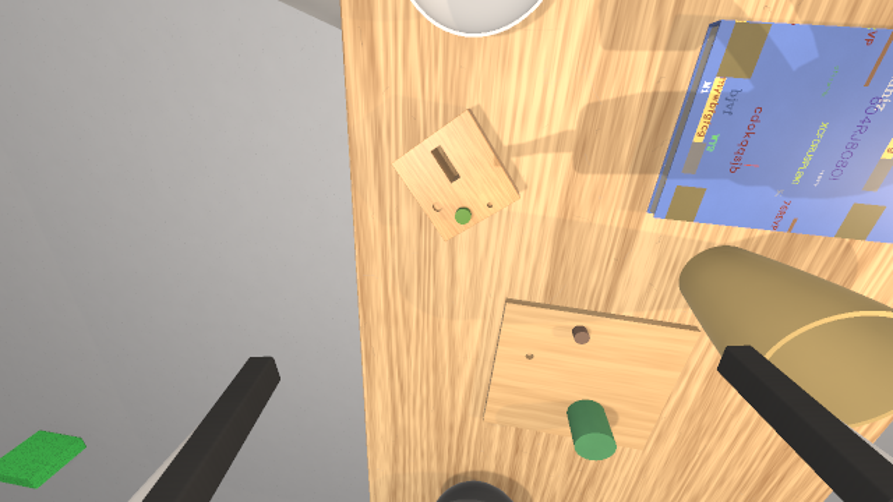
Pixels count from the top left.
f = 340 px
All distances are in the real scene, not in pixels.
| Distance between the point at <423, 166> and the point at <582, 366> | 10.5 in |
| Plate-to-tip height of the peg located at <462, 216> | 0.3 in |
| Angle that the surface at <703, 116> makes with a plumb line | 90 deg |
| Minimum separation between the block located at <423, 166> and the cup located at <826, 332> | 6.5 in |
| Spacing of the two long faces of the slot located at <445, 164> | 0.4 in |
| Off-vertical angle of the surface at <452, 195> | 90 deg |
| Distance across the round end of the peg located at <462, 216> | 0.5 in |
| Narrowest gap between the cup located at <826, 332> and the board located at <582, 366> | 0.8 in |
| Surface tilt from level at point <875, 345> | 85 deg |
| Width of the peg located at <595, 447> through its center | 1.6 in |
